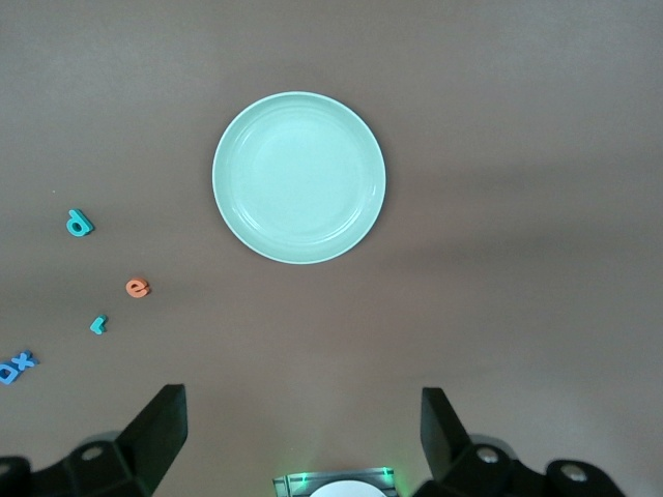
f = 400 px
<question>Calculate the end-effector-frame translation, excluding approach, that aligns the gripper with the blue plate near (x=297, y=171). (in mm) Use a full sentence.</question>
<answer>Getting the TCP in line with the blue plate near (x=297, y=171) takes 29 millimetres to the left and 116 millimetres up.</answer>
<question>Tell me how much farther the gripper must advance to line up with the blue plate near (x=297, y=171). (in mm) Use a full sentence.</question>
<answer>Along the tool axis, the blue plate near (x=297, y=171) sits beyond the tool tip by 328 millimetres.</answer>
